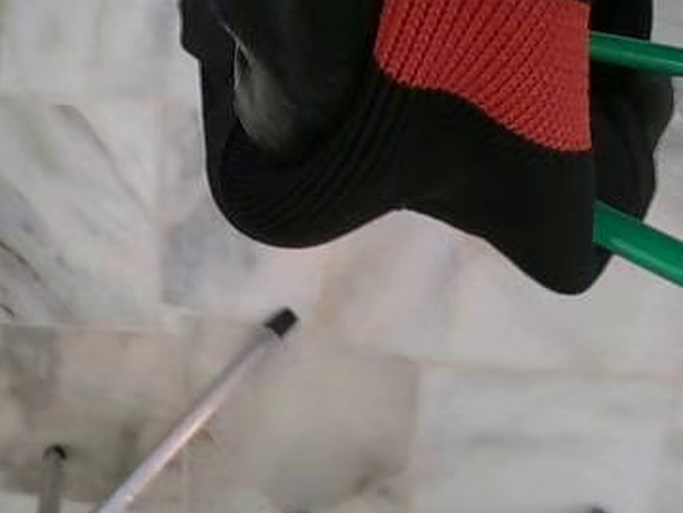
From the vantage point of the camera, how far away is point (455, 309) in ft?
2.901

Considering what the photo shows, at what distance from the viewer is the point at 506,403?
924mm

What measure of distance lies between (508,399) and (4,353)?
2.263 feet

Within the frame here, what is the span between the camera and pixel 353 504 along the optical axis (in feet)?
3.394

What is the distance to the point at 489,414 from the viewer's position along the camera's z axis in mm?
934

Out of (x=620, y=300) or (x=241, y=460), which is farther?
(x=241, y=460)

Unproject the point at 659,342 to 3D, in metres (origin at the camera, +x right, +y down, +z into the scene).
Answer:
(0.348, 0.093, 0.855)

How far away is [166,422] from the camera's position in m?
1.046

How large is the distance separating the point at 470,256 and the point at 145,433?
527mm

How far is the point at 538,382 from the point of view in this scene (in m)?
0.904

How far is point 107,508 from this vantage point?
0.794m

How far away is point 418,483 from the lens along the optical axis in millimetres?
997

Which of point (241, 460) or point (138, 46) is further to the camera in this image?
point (241, 460)

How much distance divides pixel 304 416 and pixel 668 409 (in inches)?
17.06

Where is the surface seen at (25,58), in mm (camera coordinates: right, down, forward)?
(-370, -232, 867)

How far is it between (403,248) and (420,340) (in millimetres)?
118

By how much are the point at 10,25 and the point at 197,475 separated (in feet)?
2.097

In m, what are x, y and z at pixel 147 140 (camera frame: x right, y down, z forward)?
(-0.226, -0.136, 0.875)

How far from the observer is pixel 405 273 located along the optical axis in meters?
0.877

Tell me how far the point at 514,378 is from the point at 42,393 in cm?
65.4
